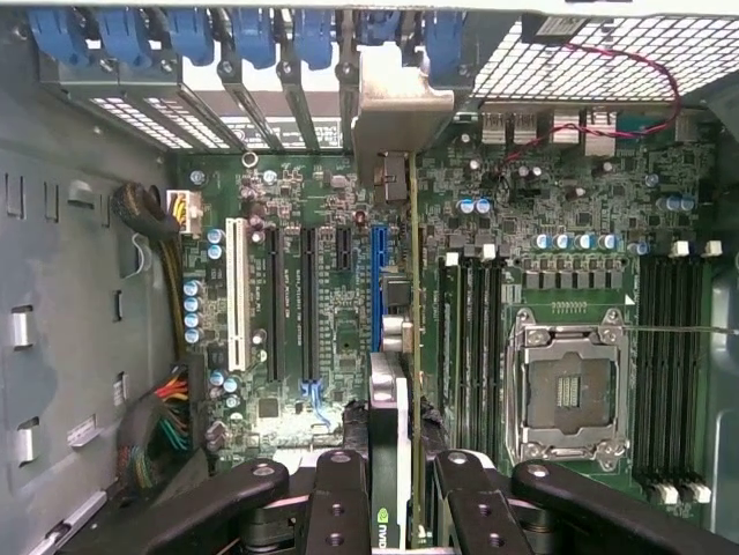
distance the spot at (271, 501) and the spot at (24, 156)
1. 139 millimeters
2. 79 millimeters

1

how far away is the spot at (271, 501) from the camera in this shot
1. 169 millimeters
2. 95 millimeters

2

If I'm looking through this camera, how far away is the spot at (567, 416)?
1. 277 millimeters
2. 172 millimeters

1

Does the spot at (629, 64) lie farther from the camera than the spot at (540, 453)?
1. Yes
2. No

2

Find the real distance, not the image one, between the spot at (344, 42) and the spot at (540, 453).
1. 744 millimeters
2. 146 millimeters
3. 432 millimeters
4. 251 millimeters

4

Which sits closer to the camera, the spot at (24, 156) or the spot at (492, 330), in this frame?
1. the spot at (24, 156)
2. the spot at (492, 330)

1

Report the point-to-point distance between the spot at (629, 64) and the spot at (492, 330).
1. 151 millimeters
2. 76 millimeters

1

